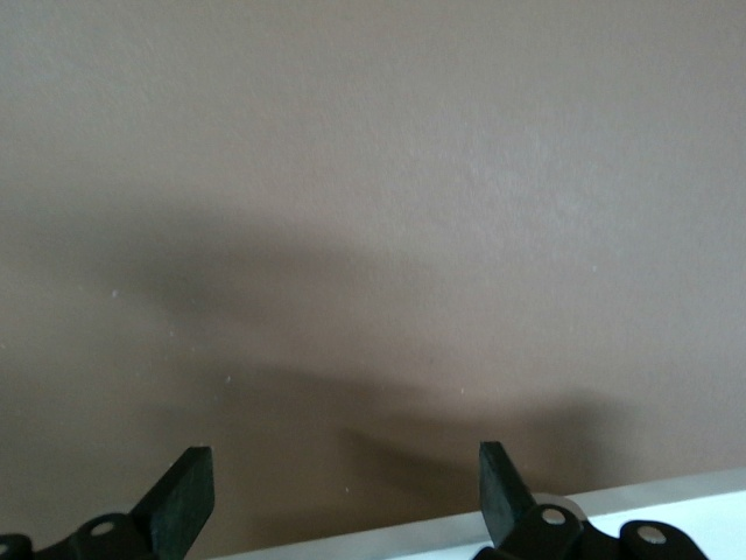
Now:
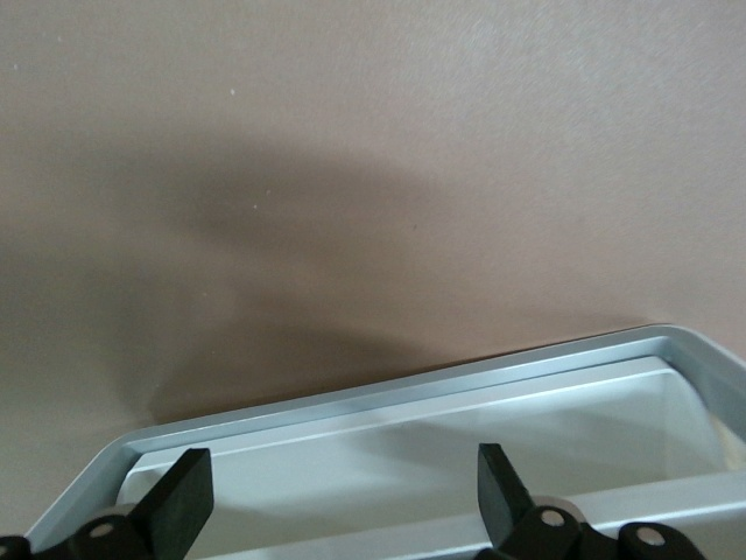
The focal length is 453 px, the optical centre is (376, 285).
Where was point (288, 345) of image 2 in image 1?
out of view
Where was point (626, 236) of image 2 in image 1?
out of view
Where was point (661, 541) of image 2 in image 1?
on the gripper
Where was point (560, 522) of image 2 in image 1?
on the gripper
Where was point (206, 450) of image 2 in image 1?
on the gripper
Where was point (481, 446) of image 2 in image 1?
on the gripper
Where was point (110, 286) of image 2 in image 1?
out of view
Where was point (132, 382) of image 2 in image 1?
out of view
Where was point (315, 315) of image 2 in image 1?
out of view
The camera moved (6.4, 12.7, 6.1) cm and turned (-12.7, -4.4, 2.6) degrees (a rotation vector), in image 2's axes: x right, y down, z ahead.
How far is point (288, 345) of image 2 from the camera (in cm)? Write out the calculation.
In image 1: out of view, so can't triangulate
Depth by eye ~ 21.8 cm
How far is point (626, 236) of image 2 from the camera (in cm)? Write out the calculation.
In image 1: out of view, so can't triangulate
Depth by eye ~ 19.1 cm
